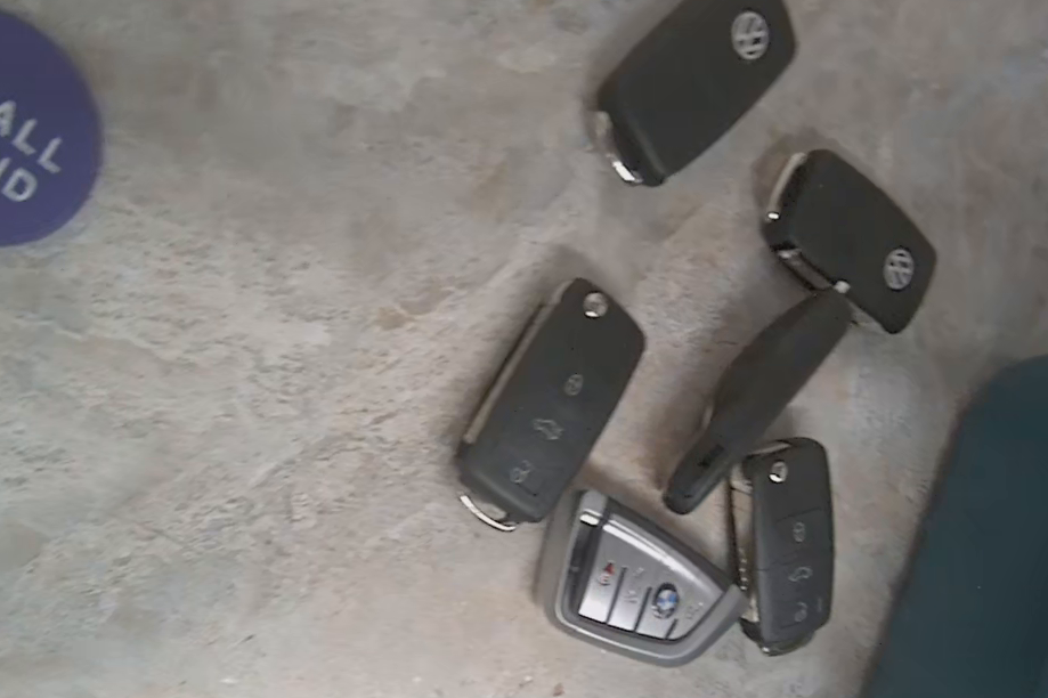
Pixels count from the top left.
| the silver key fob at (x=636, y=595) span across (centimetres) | 4 |
